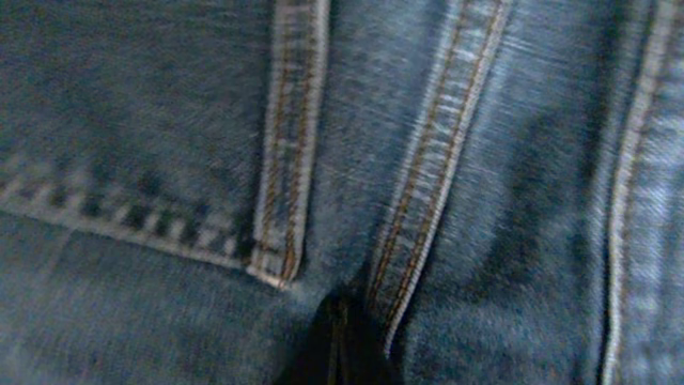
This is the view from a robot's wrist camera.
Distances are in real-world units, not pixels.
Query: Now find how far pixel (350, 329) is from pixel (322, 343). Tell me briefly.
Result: That's roughly 0.8 cm.
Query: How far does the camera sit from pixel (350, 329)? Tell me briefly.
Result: The depth is 7.3 cm.
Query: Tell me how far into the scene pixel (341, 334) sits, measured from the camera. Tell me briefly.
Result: Maybe 7.2 cm.
